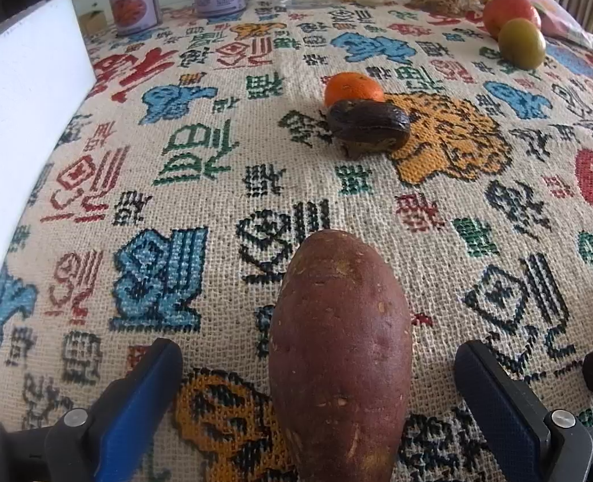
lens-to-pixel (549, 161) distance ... 17.0 centimetres.
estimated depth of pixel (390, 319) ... 8.5 centimetres.
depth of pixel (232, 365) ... 11.2 centimetres.
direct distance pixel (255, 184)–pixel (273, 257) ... 4.5 centimetres.
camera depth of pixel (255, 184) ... 16.7 centimetres.
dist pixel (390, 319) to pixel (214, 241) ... 8.6 centimetres.
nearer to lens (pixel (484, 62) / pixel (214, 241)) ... Pixel (214, 241).
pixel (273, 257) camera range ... 14.0 centimetres.
